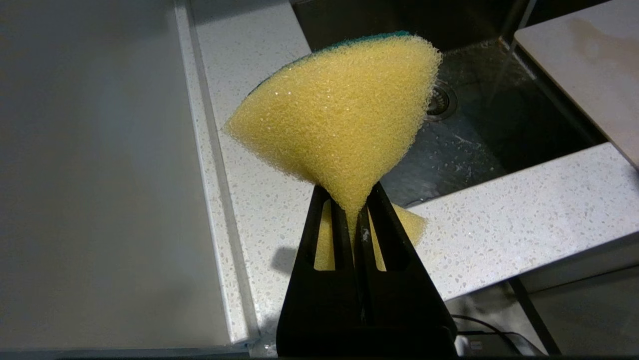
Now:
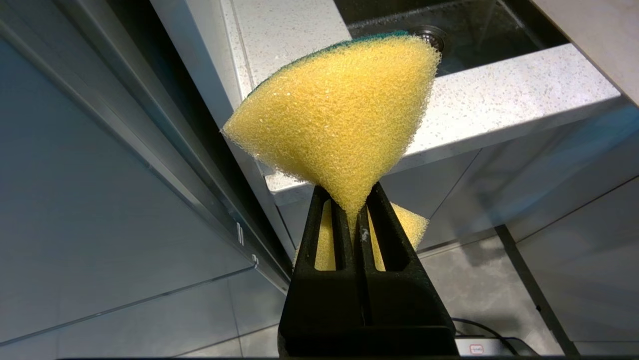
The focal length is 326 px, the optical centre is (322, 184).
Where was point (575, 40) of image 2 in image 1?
[614, 137]
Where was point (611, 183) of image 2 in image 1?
out of view
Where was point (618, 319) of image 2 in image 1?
out of view
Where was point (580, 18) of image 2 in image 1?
[616, 106]
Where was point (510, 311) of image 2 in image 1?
out of view
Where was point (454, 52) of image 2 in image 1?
[461, 109]
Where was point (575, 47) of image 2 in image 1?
[615, 146]
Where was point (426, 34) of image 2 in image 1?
hidden
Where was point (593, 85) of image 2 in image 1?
out of view
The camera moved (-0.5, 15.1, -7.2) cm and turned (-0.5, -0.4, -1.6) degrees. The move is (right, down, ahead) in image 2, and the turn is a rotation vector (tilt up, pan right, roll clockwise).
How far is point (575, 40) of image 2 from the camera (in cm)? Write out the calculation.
Match in image 1: (614, 137)
Lens distortion: small
Without the rotation = (614, 137) rotated by (0.5, 0.4, 1.6) degrees = (620, 142)
Shift in y = 142 - 40 = 102 px
Pixels from centre = 142 - 184 = -42 px
Depth = (focal length * move down - pixels from centre * move ahead) / shift = (326 * 15.1 - (-42) * (-7.2)) / 102 = (4922.6 - 302.4) / 102 = 4620.2 / 102 = 45.3 cm
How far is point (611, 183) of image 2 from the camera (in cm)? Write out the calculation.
Match in image 1: out of view, so can't triangulate
Depth by eye: about 67.3 cm
